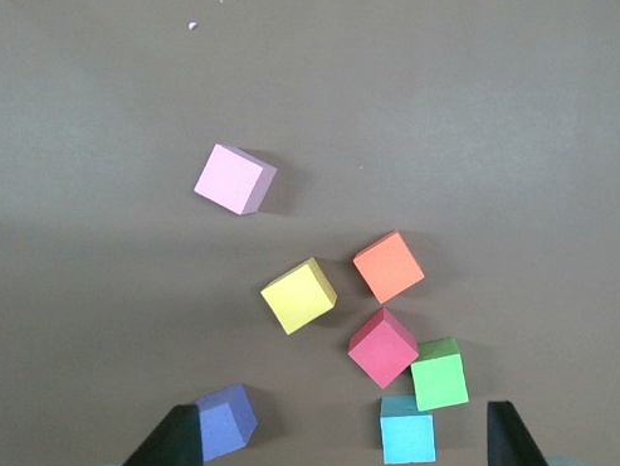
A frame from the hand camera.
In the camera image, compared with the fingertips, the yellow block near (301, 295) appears higher.
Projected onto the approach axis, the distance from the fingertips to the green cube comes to 38.3 centimeters.
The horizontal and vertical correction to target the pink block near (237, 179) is 14.2 centimeters left and 7.3 centimeters up.
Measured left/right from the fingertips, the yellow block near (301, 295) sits 7.3 centimeters left.
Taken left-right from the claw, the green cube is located 8.4 centimeters right.
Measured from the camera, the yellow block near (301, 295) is 55.6 centimeters away.
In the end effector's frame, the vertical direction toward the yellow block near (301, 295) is down.
